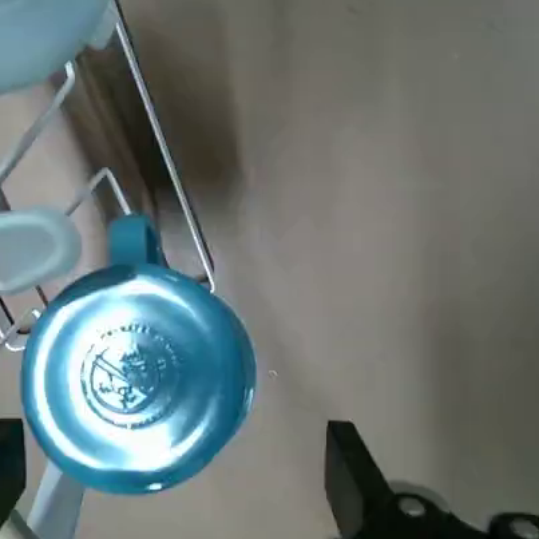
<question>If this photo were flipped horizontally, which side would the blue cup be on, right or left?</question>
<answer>Right</answer>
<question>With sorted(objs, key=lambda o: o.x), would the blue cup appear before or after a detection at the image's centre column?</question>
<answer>Before</answer>
